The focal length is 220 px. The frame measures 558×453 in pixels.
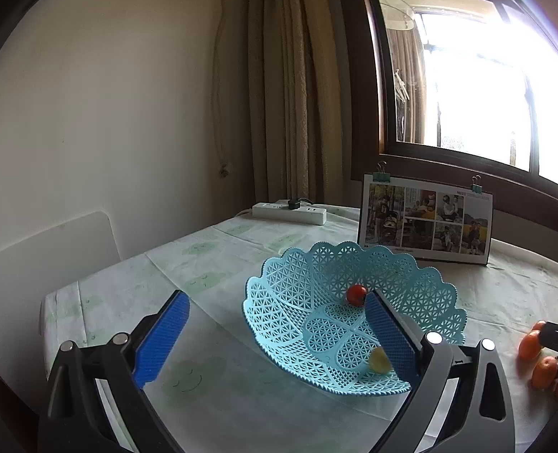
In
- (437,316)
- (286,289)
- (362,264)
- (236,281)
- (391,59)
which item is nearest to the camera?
(437,316)

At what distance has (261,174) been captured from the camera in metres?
0.887

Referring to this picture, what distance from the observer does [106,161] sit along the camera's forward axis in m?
0.488

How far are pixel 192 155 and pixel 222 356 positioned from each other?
27.83 inches

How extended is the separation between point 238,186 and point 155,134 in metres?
0.406

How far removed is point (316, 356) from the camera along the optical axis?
17.7 centimetres

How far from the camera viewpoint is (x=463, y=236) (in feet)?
1.003

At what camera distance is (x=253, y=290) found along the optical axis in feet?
0.662

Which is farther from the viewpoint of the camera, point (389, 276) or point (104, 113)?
point (104, 113)

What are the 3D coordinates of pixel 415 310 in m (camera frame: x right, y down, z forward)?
(0.154, 0.093, 0.200)

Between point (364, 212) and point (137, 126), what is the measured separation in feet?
2.240

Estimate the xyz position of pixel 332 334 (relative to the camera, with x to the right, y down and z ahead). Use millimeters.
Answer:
(55, 110, 201)

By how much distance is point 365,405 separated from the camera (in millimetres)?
123

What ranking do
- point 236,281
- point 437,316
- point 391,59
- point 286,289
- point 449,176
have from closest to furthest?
point 437,316
point 286,289
point 236,281
point 449,176
point 391,59

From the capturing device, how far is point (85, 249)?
0.472m

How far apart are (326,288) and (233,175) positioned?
2.335 ft

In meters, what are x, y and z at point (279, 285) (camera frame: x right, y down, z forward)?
(0.001, 0.066, 0.241)

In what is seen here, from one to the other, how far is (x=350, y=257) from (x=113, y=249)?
671mm

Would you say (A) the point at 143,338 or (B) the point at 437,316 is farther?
(B) the point at 437,316

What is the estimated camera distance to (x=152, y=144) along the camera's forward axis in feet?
1.948

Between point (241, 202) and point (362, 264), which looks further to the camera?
point (241, 202)

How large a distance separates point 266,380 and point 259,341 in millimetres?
59

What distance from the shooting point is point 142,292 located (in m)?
0.262
